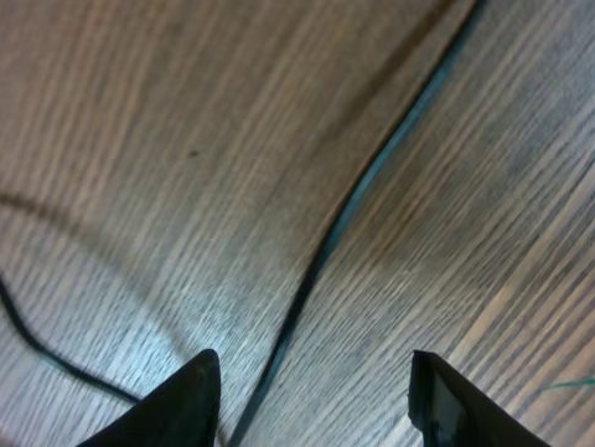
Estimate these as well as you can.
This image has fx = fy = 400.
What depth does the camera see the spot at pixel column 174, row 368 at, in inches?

5.6 in.

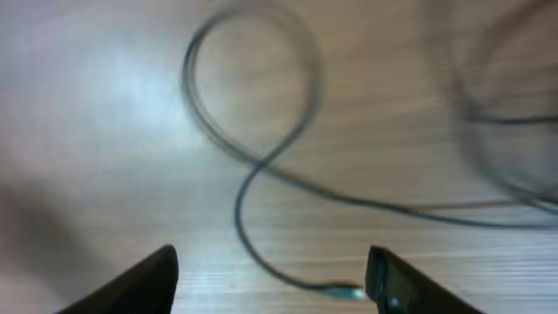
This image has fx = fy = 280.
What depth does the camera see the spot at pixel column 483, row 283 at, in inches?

8.6 in.

